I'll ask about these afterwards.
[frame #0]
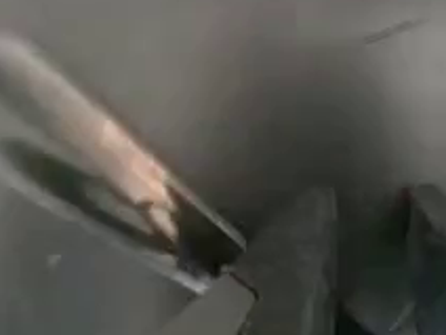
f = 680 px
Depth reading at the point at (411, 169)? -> 0.108 metres
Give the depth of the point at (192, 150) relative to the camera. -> 0.112 metres
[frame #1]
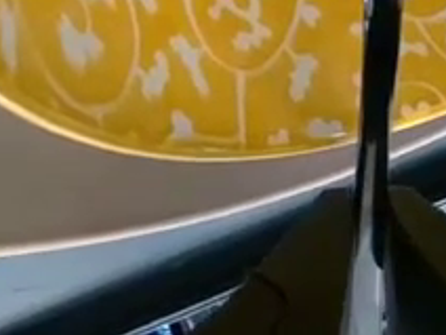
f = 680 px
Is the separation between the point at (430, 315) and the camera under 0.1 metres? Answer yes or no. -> Yes
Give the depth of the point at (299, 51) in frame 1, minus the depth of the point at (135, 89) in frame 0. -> 0.026 metres
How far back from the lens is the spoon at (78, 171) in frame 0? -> 0.110 metres
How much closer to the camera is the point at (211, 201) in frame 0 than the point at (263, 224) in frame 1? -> 0.239 metres
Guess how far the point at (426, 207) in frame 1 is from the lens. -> 0.095 metres
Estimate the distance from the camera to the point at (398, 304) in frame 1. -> 0.093 metres
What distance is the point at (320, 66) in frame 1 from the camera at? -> 0.138 metres
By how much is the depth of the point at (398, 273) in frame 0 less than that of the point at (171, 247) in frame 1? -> 0.231 metres
